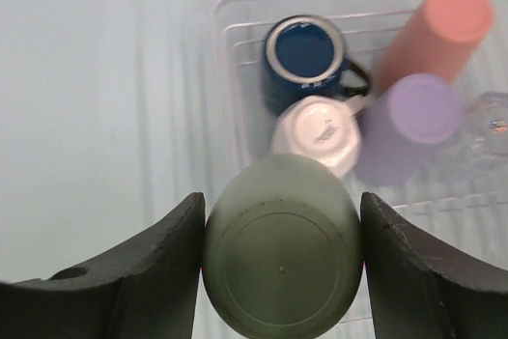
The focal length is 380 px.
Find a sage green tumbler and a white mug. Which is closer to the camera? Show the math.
Sage green tumbler: pixel (282, 265), depth ≈ 11.9 cm
White mug: pixel (317, 129), depth ≈ 31.1 cm
Compare the depths: 11.9 < 31.1
Closer: sage green tumbler
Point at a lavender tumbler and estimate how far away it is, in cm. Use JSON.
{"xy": [410, 121], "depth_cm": 29.7}
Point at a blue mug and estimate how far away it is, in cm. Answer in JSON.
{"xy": [305, 62], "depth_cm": 35.8}
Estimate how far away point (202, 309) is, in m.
0.40
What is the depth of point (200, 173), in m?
0.43
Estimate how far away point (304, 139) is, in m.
0.31
